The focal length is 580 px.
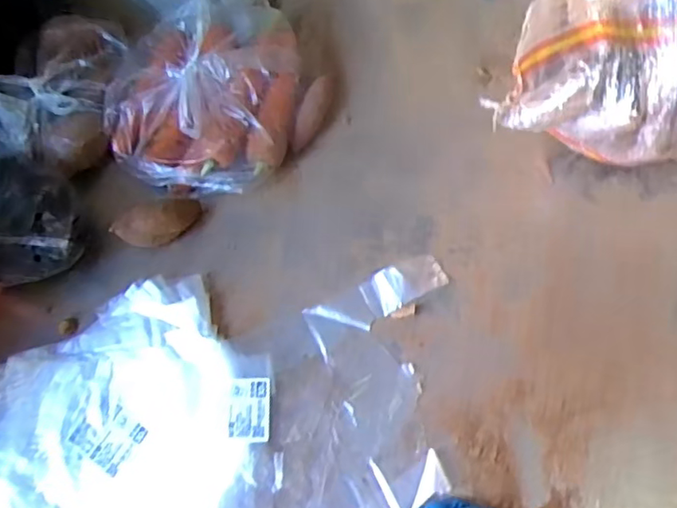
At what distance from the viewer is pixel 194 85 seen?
62.9 cm

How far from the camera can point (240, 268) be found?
612mm

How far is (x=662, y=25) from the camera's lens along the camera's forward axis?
0.491 meters

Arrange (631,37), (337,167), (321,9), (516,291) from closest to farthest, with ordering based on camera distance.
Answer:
1. (631,37)
2. (516,291)
3. (337,167)
4. (321,9)

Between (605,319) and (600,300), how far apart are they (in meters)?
0.019

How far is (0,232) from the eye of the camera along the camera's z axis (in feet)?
1.771

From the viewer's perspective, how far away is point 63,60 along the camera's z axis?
25.46 inches

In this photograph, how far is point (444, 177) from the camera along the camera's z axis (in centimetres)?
63.6

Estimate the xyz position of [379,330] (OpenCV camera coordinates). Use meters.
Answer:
(0.041, 0.076, 0.578)

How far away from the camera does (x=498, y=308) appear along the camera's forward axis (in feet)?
1.894

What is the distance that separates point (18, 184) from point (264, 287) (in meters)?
0.261

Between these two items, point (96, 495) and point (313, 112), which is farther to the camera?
point (313, 112)

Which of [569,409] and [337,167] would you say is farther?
[337,167]

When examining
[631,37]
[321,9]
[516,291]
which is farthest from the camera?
[321,9]

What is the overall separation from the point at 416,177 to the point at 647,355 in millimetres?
289

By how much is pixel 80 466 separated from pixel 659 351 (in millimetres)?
554

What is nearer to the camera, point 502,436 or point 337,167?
point 502,436

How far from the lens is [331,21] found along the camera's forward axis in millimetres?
731

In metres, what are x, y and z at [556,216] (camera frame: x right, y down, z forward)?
(0.229, -0.039, 0.611)

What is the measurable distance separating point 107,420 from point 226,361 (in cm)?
12.4

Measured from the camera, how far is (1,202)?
1.762 ft

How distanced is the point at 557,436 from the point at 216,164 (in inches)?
16.83

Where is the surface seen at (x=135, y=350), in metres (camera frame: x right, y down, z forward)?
(-0.202, 0.096, 0.579)
